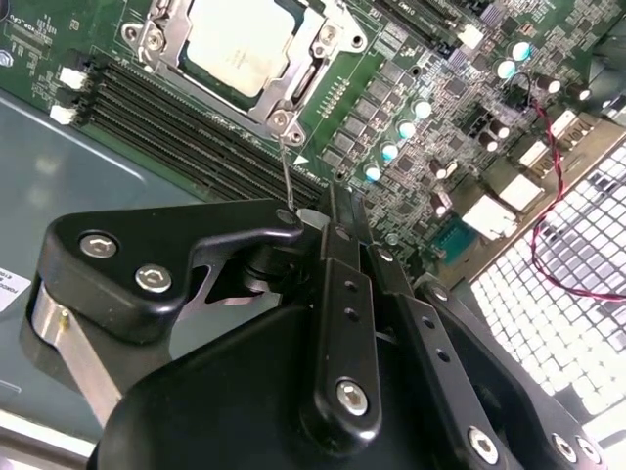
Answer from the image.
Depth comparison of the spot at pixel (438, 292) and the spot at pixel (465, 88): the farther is the spot at pixel (465, 88).
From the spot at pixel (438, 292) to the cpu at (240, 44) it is 14.2 centimeters.
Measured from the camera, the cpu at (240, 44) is 18.0 centimeters away.
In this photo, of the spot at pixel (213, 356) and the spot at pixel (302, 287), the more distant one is the spot at pixel (302, 287).
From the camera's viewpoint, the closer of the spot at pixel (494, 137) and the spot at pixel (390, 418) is the spot at pixel (390, 418).
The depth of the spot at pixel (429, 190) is 22.0 centimeters.
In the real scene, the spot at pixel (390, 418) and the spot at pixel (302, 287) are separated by 4.2 centimeters, point to point.
